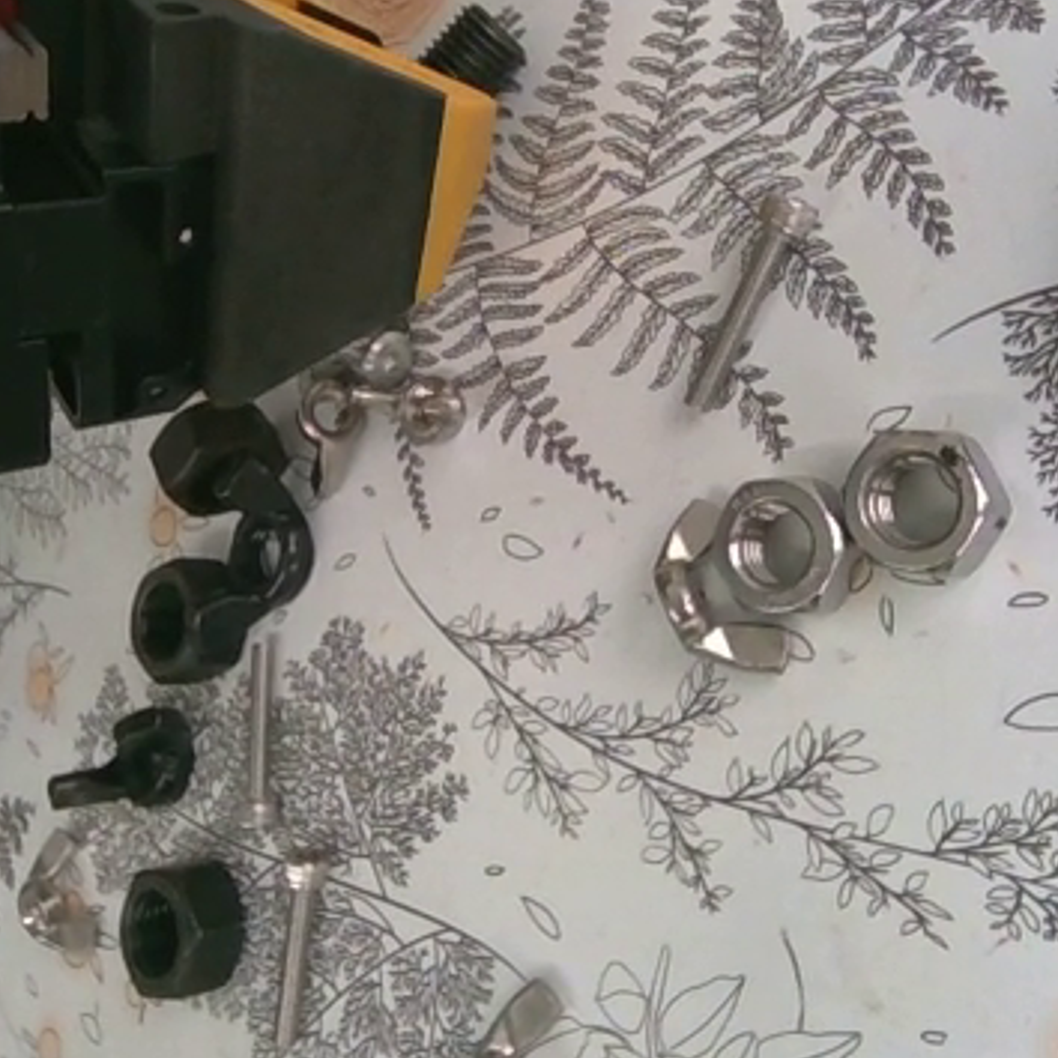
[request] Width of the silvery nut at pixel <925, 557> please. Answer in meters. Leave out the unit.
[reply] 0.020
[request] I want to know how far the black hex nut at pixel <180, 925> is from the silvery nut at pixel <925, 557>. Answer in meters. Leave out the unit.
[reply] 0.159
